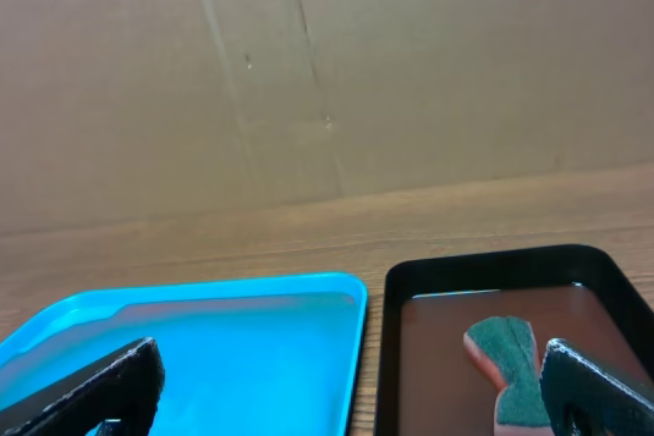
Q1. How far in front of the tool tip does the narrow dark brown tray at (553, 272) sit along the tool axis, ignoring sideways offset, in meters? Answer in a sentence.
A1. The forward offset of the narrow dark brown tray at (553, 272) from the gripper's fingertips along the approach axis is 0.230 m.

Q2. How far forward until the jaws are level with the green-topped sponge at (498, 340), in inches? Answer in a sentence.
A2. Counting only the direction the gripper points, the green-topped sponge at (498, 340) is ahead of the jaw tips by 5.9 in.

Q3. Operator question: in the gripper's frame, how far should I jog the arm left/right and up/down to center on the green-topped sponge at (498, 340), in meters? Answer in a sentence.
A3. To center the green-topped sponge at (498, 340) on the tool axis, the gripper moves 0.106 m to the right and 0.129 m down.

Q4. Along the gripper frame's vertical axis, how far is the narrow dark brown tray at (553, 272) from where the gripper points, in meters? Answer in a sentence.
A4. For the arm to point straight at the narrow dark brown tray at (553, 272), its up/down shift in the gripper's frame is 0.123 m down.

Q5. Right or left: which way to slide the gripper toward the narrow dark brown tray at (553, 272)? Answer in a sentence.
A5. Horizontally, the narrow dark brown tray at (553, 272) is offset from the gripper to the right.

